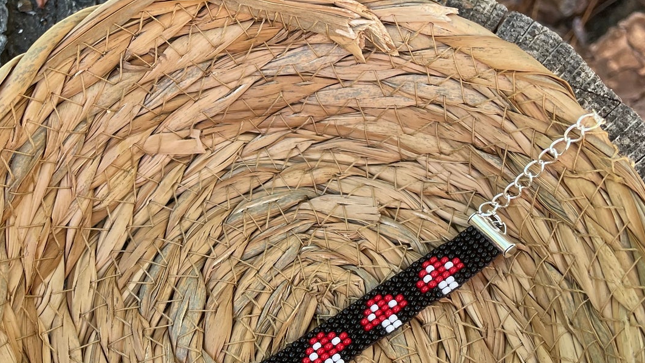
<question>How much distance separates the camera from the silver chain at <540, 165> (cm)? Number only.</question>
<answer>26.6</answer>
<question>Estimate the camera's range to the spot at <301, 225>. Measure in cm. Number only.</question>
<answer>28.5</answer>
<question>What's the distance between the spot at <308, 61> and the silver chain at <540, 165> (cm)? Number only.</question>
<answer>6.4</answer>
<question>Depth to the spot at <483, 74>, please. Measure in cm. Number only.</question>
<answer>26.3</answer>
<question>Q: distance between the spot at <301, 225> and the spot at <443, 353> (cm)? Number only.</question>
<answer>5.0</answer>
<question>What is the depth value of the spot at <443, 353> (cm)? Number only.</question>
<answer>27.8</answer>
